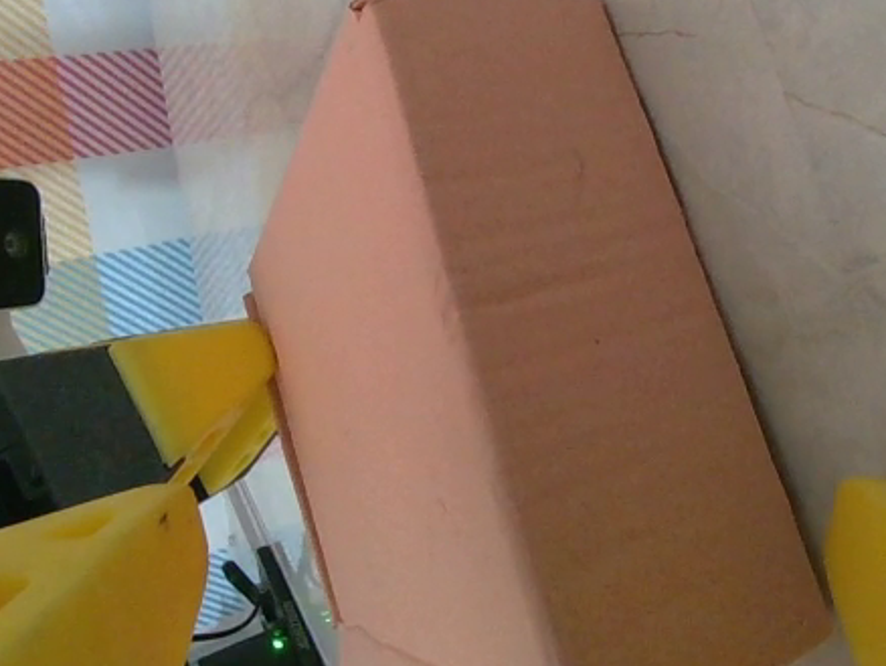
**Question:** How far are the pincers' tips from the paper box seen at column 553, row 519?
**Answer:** approx. 0.7cm

